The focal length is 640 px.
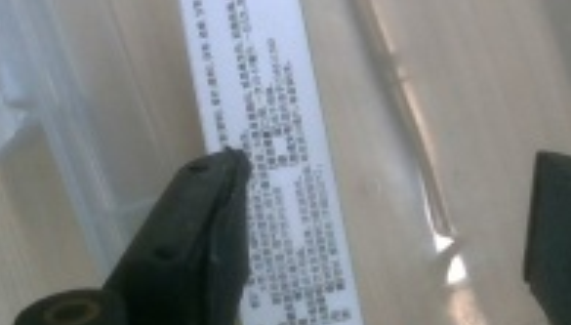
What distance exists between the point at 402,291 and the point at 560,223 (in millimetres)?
159

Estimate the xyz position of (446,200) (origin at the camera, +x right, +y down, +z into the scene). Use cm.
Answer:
(6.3, 1.5, 24.5)

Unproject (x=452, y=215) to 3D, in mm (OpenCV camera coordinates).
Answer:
(66, 21, 245)

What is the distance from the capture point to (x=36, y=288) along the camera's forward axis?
24.3cm

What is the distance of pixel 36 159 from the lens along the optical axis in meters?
0.241

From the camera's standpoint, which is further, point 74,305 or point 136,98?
point 136,98

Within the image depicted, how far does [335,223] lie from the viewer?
14.6 cm

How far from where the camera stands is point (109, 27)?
241 mm

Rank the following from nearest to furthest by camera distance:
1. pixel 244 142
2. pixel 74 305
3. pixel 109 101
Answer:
pixel 74 305, pixel 244 142, pixel 109 101

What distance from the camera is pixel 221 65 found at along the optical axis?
14.6 cm

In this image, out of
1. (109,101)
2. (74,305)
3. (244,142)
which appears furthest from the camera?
(109,101)

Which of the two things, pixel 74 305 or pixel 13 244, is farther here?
pixel 13 244

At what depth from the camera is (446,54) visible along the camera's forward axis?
9.62 inches

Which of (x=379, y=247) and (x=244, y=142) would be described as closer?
(x=244, y=142)

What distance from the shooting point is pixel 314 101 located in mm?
146

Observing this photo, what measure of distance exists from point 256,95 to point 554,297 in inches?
3.10

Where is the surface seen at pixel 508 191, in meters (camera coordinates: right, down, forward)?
(0.088, 0.012, 0.246)

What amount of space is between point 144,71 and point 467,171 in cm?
12.9

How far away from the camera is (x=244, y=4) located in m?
0.146

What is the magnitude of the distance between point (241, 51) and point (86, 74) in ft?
0.377

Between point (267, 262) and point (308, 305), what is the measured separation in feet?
0.045

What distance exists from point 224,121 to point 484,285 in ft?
0.486

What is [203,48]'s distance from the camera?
14.7cm
